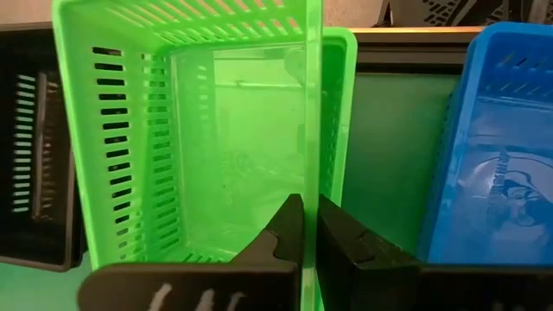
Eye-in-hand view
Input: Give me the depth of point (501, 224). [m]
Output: 0.171 metres, roughly.
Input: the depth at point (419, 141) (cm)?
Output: Its depth is about 18.4 centimetres.
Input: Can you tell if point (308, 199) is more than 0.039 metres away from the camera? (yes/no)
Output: yes
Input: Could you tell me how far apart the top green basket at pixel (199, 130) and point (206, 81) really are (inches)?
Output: The distance is about 1.2 inches.
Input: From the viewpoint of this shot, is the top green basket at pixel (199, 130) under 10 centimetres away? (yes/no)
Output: no
